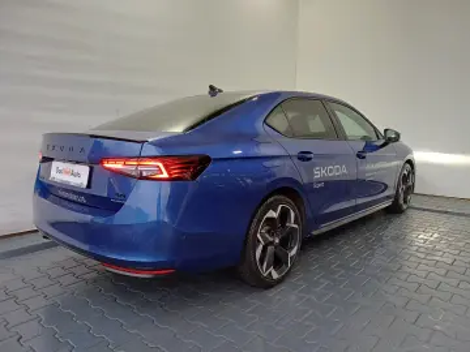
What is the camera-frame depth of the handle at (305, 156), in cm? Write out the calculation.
Edge pixels: (296, 156), (313, 156)
Actual size parallel to the image plane: about 12.5 cm
Size in the image = 313 - 296 = 17 px
Focal length: about 340 px
Depth = focal length * actual size / size in the image = 340 * 12.5 / 17 = 250.0 cm
